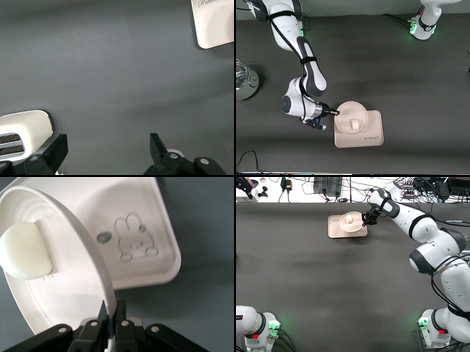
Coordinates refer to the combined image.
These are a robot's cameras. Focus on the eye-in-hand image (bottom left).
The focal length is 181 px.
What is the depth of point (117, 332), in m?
0.111
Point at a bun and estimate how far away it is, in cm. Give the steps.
Location: (23, 250)
Edges: (13, 224), (31, 279)
Span in pixels = sqrt((31 - 13)^2 + (279 - 224)^2) = 58 px
True span: about 6.2 cm
Distance = focal length * true span / span in pixels = 181 * 6.2 / 58 = 19.3 cm
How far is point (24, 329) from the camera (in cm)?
49.3
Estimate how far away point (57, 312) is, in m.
0.233
